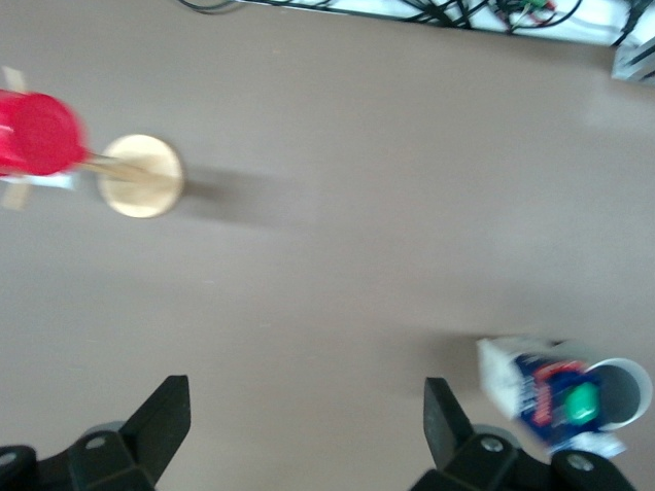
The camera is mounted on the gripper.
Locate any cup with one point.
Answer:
<626, 388>
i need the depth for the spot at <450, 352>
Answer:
Roughly 57.7 centimetres.
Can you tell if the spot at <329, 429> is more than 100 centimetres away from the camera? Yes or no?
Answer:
No.
